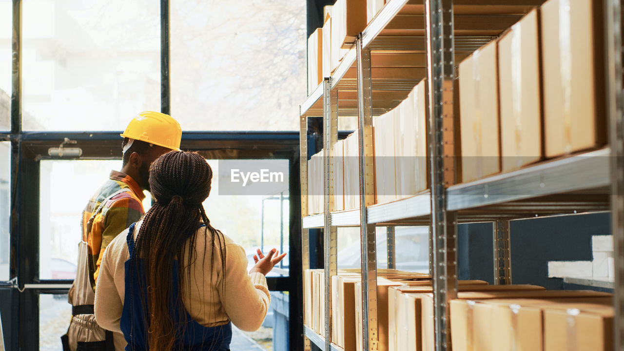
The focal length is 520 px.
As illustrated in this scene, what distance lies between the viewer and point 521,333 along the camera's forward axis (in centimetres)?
95

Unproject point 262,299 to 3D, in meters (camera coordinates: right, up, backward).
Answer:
(-0.17, -0.43, -1.80)

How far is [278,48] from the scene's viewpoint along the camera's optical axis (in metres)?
3.55

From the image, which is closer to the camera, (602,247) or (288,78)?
(602,247)

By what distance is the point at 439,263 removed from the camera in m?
1.25

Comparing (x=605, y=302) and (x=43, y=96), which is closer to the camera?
(x=605, y=302)

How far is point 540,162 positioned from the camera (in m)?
0.94

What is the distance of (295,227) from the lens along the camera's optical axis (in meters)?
3.46

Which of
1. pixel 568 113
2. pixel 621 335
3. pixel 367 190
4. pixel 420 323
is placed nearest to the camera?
pixel 621 335

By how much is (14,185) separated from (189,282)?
2243 mm

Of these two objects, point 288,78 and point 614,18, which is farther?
point 288,78

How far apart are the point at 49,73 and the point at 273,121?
149 centimetres

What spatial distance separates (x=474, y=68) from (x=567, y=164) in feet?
1.29

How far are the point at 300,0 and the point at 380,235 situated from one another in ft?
5.61

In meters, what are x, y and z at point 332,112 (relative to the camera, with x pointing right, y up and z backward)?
(0.09, 0.29, -2.43)

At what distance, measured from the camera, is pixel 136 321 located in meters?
1.66

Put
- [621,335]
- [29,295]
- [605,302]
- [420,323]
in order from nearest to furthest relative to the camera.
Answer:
1. [621,335]
2. [605,302]
3. [420,323]
4. [29,295]

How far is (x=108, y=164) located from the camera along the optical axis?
3.42 m

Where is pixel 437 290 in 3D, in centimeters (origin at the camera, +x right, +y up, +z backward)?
(30, -28, -125)

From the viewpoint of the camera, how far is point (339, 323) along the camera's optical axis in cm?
216

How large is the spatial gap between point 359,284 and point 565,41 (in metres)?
1.32

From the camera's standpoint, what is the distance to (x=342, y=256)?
3559mm

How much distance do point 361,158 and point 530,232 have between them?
68.1 inches
